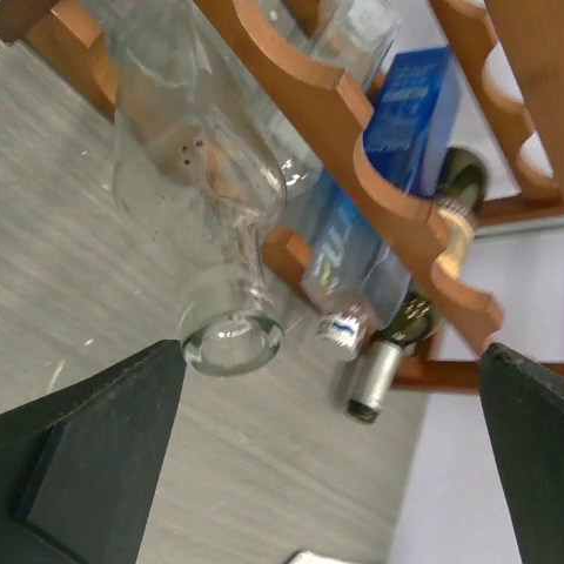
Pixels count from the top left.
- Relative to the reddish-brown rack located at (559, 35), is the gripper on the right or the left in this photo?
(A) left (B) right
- A
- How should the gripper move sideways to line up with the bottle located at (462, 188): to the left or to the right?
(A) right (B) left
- A
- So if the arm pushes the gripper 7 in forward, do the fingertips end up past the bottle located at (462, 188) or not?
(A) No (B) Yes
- A
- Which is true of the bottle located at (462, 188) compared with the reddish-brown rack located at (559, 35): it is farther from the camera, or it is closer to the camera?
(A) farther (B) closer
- A
